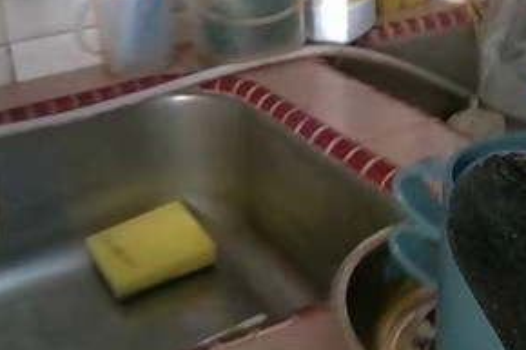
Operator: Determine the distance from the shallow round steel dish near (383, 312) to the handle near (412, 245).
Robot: approx 0.033m
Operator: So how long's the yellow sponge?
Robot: Approximately 0.095m.
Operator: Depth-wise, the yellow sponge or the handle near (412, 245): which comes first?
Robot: The handle is the nearer one.
